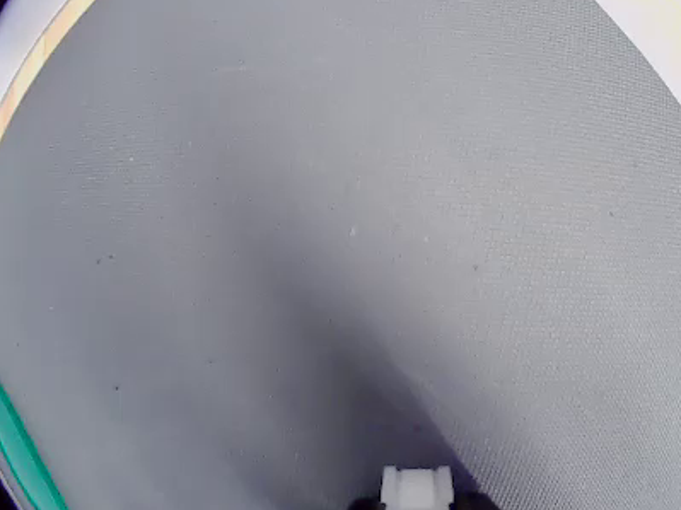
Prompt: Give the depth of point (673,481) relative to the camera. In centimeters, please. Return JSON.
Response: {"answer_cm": 6.7}

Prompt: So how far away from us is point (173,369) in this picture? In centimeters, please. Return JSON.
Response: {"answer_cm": 8.7}

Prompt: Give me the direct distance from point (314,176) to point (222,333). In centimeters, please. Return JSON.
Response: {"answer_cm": 3.3}

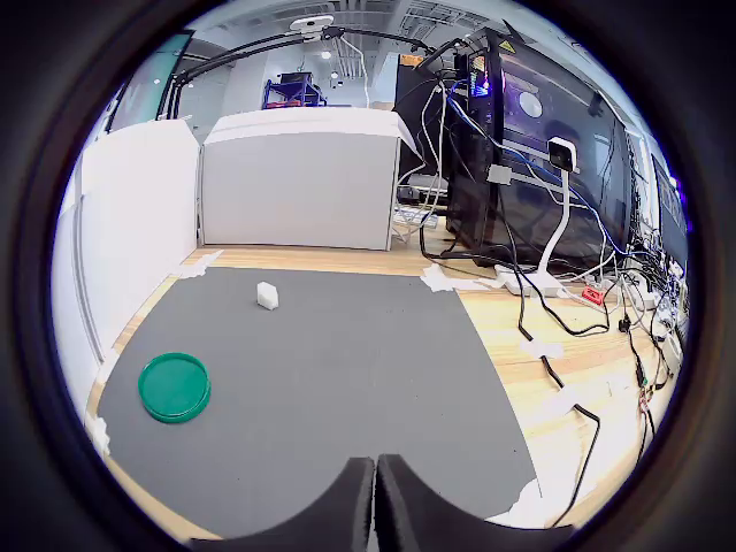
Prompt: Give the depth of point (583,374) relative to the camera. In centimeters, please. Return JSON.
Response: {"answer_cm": 25.4}

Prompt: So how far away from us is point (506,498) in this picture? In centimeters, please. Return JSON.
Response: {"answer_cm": 13.9}

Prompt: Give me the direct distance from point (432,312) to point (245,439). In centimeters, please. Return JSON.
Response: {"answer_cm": 25.1}

